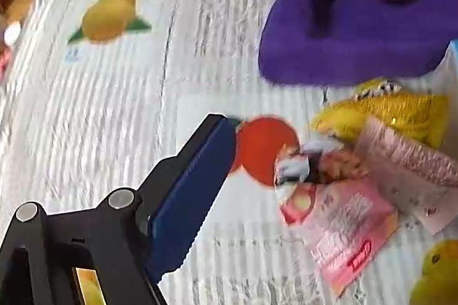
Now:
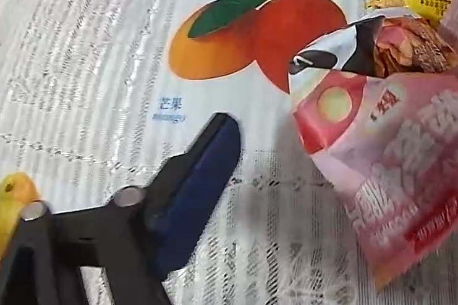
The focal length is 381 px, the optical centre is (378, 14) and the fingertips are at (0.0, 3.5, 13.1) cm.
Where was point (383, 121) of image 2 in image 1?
[328, 210]
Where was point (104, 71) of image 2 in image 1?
[133, 177]
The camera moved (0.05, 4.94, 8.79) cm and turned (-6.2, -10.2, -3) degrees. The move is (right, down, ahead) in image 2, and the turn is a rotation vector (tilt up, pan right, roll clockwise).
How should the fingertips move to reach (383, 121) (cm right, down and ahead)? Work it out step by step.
Match in image 1: (328, 210)
Lens distortion: too large to triangulate
Depth by eye ≈ 8.8 cm
Right of the camera = (x - centre x) * depth / focal length = (383 - 378) * 8.8 / 381 = 0.1 cm
Down from the camera = (y - centre y) * depth / focal length = (121 - 14) * 8.8 / 381 = 2.5 cm
Offset = (right, down, depth) - fingertips = (0.1, 2.5, 8.8) - (0.0, 3.5, 13.1) = (0.1, -1.0, -4.3) cm
Between the fingers? no
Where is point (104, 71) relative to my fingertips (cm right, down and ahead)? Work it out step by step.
Match in image 1: (133, 177)
Lens distortion: too large to triangulate
Depth by eye ≈ 14.6 cm
Right of the camera ≈ -13.1 cm
Down from the camera ≈ 2.7 cm
Offset = (right, down, depth) - fingertips = (-13.1, 2.7, 14.6) - (0.0, 3.5, 13.1) = (-13.1, -0.8, 1.5) cm
Between the fingers? no
